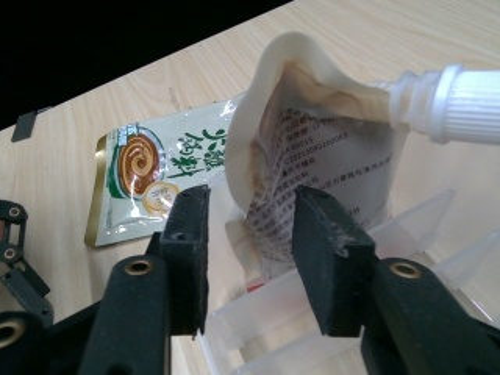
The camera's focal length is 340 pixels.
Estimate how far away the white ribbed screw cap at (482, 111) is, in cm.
8.5
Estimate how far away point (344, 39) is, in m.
0.346
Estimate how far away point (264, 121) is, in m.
0.088
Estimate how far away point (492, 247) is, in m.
0.148
